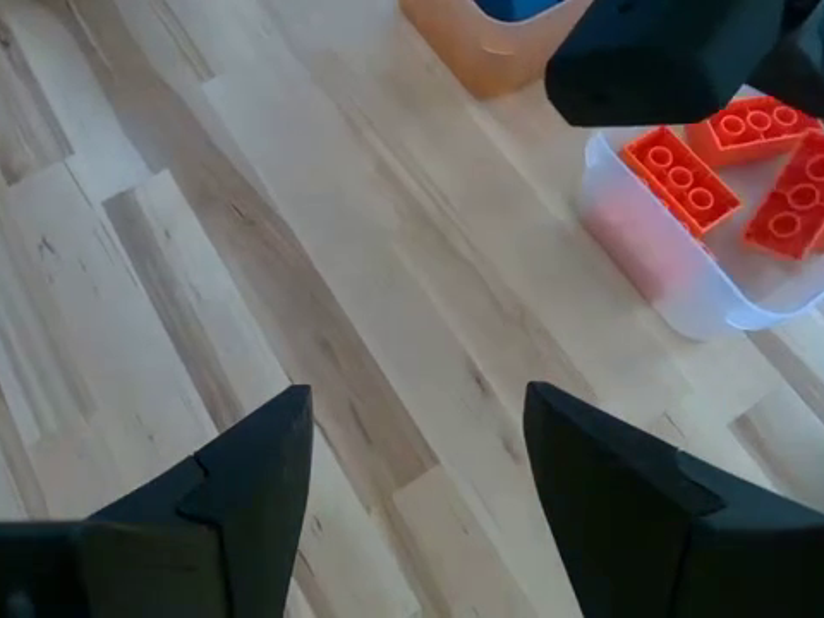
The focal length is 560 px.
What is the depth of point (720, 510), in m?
0.059
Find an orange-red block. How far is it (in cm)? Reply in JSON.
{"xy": [752, 131], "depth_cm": 31.7}
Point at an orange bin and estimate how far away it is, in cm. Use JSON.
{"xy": [496, 52], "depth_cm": 31.0}
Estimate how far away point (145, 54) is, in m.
0.363
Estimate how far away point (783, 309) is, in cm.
30.3
